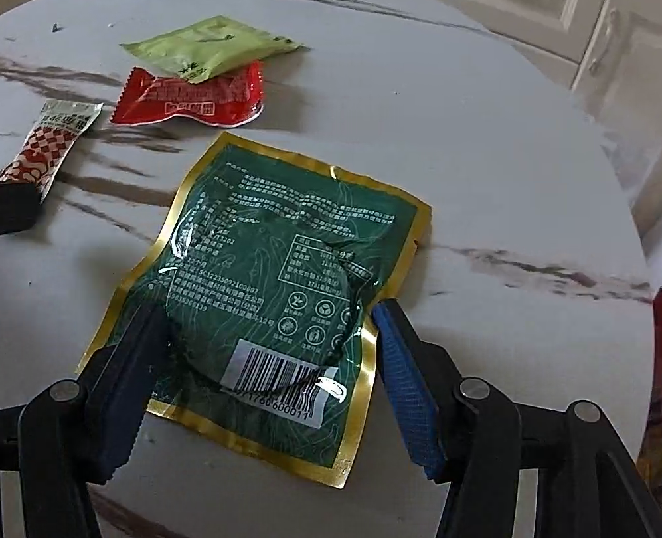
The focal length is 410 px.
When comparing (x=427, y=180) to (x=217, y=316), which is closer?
(x=217, y=316)

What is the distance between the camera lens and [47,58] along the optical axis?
0.202 meters

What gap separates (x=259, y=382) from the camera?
0.114 m

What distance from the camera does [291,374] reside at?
0.115 meters

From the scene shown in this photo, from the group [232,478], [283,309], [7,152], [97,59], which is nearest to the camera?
[232,478]

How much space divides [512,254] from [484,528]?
0.389 ft

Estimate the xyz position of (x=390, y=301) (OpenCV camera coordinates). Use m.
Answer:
(0.017, 0.010, 0.117)

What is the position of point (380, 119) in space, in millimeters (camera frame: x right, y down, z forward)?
(24, -69, 184)

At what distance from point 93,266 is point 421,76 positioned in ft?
0.621

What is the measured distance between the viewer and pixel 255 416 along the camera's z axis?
11.0 cm

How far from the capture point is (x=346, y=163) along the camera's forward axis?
0.167 metres

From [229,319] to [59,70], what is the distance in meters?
0.208

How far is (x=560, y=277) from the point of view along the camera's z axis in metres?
0.146

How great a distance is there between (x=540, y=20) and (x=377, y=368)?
27.73 inches

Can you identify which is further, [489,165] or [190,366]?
[489,165]

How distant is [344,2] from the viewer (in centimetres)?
25.3

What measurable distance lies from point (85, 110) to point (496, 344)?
0.705 ft

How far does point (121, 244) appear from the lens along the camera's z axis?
13.7cm

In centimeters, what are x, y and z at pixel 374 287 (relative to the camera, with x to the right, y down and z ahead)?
(1.4, 0.6, 13.4)

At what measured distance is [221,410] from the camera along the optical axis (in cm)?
11.0

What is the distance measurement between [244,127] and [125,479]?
5.89 inches

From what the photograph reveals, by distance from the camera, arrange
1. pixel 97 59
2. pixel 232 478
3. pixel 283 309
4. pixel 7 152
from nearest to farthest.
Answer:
pixel 232 478 < pixel 283 309 < pixel 7 152 < pixel 97 59

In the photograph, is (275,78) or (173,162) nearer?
(173,162)
